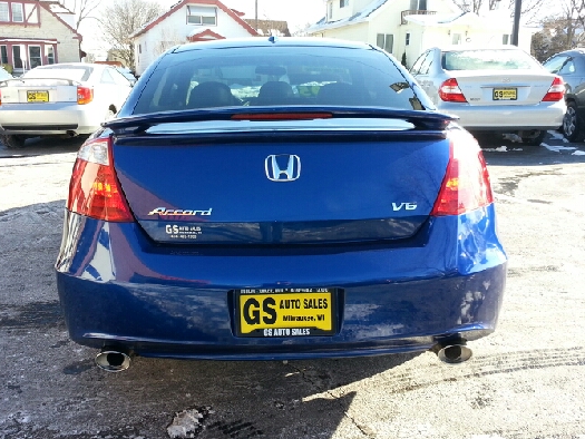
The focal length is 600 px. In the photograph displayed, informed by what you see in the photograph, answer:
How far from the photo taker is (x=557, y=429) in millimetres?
2377

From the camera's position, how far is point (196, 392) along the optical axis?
264 centimetres

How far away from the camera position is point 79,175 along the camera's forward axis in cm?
231

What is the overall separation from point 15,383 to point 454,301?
1939 millimetres

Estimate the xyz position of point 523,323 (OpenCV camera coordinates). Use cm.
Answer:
(126, 57, 333)

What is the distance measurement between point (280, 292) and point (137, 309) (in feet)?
1.68

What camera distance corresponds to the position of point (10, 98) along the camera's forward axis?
29.1 feet

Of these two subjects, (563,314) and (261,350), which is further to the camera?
(563,314)

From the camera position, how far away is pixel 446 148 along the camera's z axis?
2.26m

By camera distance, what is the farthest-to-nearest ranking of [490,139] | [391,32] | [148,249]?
[391,32], [490,139], [148,249]

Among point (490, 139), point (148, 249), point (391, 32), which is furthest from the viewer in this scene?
point (391, 32)

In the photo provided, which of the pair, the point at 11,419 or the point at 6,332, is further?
the point at 6,332

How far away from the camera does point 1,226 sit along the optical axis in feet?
17.1

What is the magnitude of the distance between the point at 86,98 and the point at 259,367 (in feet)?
23.8

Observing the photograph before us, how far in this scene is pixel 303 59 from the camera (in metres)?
3.23

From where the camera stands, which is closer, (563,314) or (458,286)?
(458,286)

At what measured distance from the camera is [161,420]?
2.42 metres

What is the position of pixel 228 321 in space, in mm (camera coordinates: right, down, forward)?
(-221, 355, 2092)

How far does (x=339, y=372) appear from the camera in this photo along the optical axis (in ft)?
9.31

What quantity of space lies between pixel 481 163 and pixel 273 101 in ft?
3.35

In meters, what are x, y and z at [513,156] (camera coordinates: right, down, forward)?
(3.19, -0.91, 8.79)

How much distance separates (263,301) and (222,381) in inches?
32.5

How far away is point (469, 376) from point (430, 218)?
990 mm
